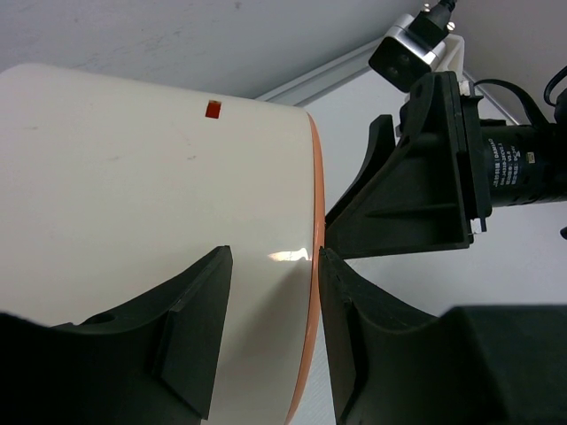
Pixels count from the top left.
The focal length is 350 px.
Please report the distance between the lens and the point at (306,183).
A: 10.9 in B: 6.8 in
B

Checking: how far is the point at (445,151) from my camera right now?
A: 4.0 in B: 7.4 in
B

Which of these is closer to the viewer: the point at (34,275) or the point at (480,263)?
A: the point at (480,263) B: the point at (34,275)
B

